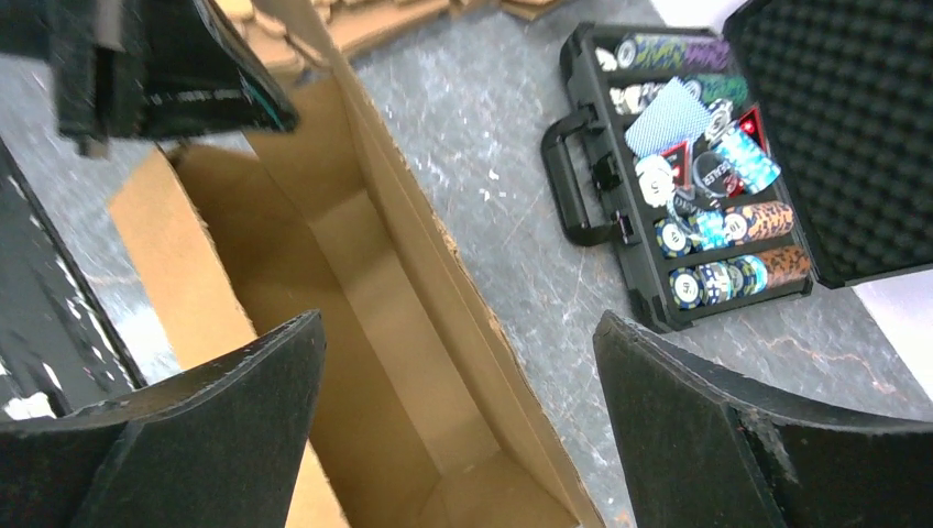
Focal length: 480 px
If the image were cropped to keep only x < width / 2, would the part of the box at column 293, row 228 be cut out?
No

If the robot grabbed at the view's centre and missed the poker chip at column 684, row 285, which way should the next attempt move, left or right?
Right

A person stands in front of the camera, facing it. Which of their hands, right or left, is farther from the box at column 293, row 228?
Left

